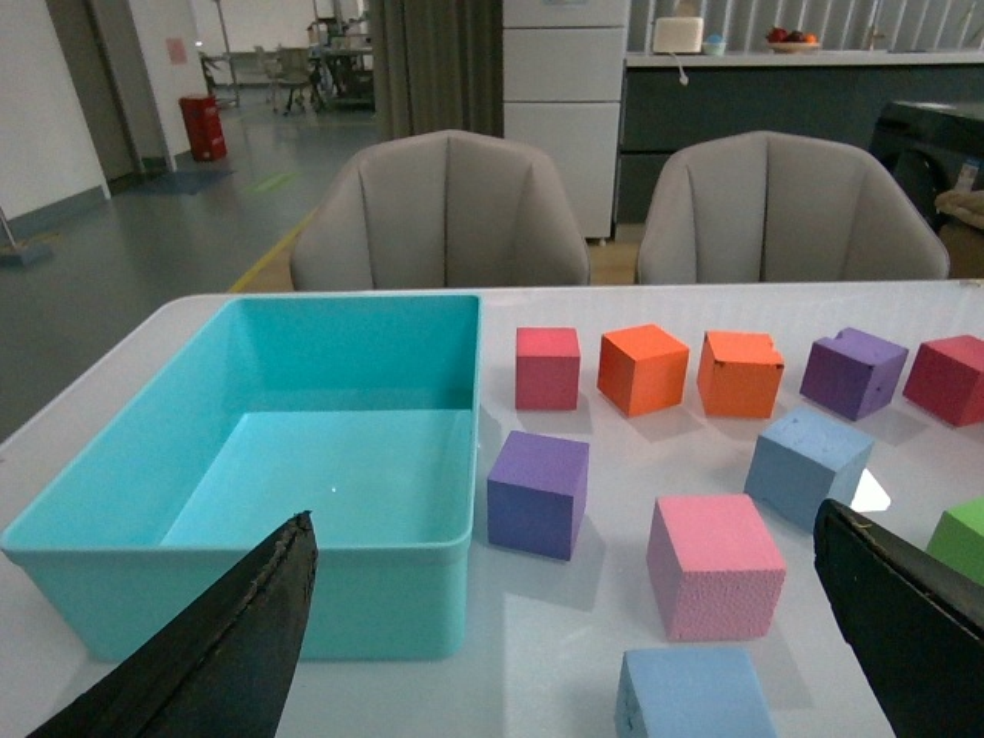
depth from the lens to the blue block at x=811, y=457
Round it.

About 42 cm from the camera.

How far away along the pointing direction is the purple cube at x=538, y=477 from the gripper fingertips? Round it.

Estimated 24 cm.

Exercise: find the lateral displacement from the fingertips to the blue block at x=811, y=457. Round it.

About 21 cm to the right, I think.

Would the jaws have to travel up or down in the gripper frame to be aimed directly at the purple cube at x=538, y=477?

Shift down.

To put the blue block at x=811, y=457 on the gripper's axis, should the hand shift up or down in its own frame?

Move the gripper down.

